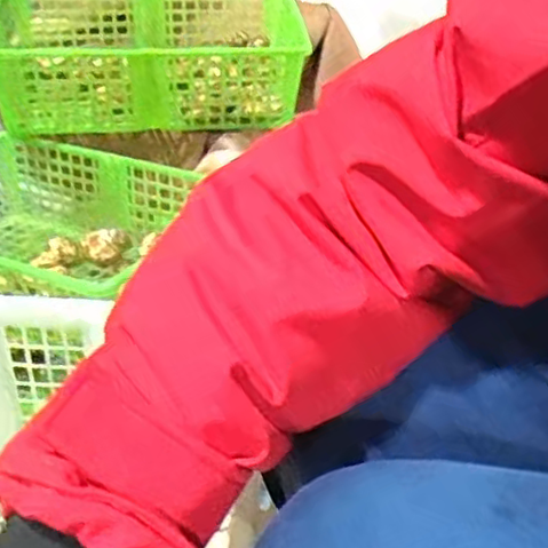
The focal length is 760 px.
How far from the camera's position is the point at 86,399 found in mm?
294

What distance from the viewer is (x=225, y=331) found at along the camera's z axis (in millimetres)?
309

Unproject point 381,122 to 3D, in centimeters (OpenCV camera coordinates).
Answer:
(4.5, -6.3, 31.0)

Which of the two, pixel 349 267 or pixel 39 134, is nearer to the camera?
pixel 349 267

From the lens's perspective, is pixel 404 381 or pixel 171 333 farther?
pixel 404 381

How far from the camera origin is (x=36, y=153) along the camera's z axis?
0.83m

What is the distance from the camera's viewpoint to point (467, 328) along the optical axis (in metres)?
0.36

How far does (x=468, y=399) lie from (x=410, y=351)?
40 mm

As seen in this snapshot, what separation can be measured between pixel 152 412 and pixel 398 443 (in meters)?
0.12

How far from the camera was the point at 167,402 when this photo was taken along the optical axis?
0.30m

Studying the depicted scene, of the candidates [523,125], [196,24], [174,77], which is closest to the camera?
[523,125]

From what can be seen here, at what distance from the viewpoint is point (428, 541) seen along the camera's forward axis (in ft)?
0.81

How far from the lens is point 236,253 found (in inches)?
12.75

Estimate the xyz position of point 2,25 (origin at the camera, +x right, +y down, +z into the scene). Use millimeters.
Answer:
(-316, -289, 888)

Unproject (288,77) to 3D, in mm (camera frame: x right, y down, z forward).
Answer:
(16, -209, 797)

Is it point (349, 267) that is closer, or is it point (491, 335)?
point (349, 267)

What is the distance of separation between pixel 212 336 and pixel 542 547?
0.473ft

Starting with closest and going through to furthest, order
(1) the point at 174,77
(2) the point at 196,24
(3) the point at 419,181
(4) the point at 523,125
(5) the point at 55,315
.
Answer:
1. (4) the point at 523,125
2. (3) the point at 419,181
3. (5) the point at 55,315
4. (1) the point at 174,77
5. (2) the point at 196,24

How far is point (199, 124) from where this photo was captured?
819 mm

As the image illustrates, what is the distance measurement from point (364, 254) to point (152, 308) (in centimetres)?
9.2

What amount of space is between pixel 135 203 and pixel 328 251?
521mm

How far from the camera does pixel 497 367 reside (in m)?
0.36

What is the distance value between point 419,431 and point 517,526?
0.11m
